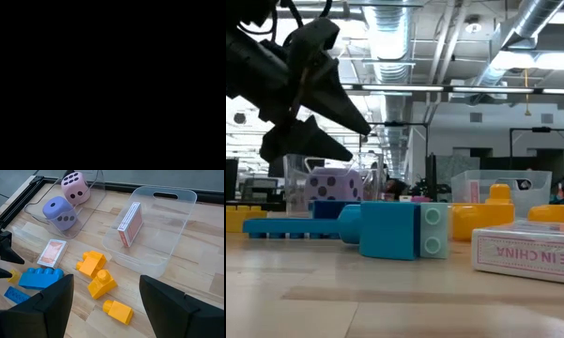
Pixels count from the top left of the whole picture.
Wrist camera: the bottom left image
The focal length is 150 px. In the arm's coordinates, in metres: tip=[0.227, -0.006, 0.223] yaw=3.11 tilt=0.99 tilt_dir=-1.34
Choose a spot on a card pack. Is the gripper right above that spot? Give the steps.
Card pack: pixel (130, 223)
Going straight down, the gripper lands at: (143, 326)
Gap right in the image ~ 0.013 m (measured parallel to the ground, though from here the point appears left of the landing spot)
Gap up in the image ~ 0.212 m
Image right, in the arm's axes = (cos(yaw), sin(yaw)) = (cos(3.11), sin(3.11)) = (-1.000, 0.032)
Image up, in the arm's axes = (-sin(yaw), cos(yaw)) = (-0.032, -1.000)
Move = gap right * image right + gap up * image up = 0.013 * (-1.000, 0.032) + 0.212 * (-0.032, -1.000) = (-0.020, -0.212) m
Target = tip + move = (0.227, -0.006) + (-0.020, -0.212) = (0.207, -0.218) m
Distance to move = sqrt((-0.020)**2 + (-0.212)**2) = 0.213 m
Lined up (within 0.02 m)? 0.213 >= 0.02, so no
